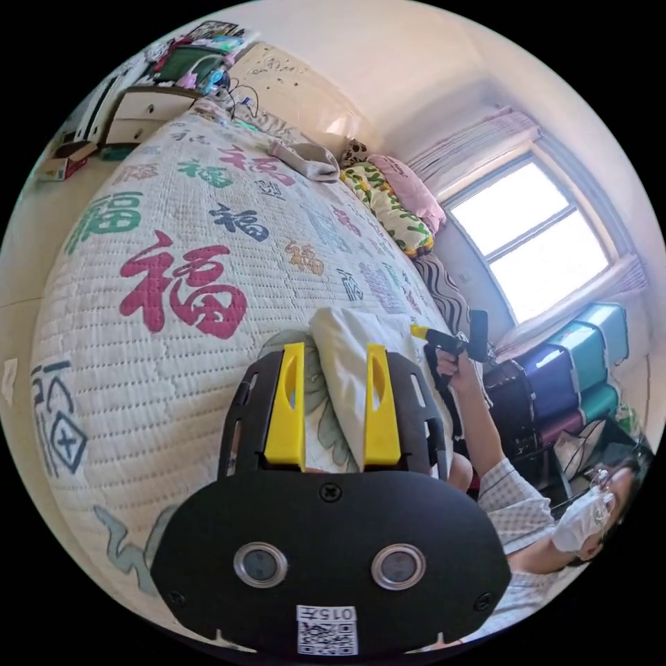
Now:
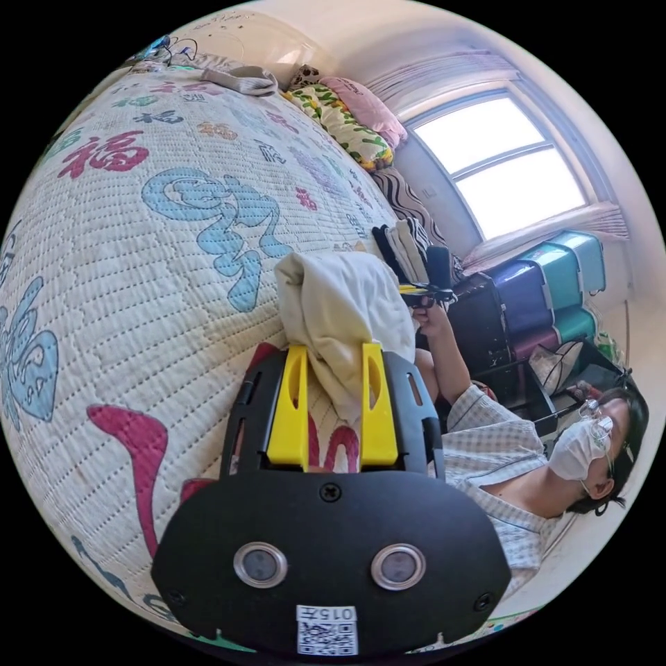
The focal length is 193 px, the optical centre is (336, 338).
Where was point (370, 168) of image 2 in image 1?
[412, 255]
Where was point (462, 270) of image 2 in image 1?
[495, 357]
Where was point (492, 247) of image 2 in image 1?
[524, 331]
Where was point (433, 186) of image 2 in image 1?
[469, 271]
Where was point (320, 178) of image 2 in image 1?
[386, 303]
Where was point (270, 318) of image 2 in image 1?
hidden
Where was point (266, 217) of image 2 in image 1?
hidden
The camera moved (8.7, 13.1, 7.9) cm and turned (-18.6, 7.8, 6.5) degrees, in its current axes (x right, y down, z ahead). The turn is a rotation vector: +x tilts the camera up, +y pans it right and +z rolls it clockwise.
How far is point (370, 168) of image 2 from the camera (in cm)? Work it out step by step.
Same point in image 1: (412, 255)
Lens distortion: too large to triangulate
Depth by eye ≈ 121.4 cm
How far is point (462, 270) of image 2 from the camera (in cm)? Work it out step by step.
Same point in image 1: (495, 357)
Lens distortion: too large to triangulate
Depth by eye ≈ 136.2 cm
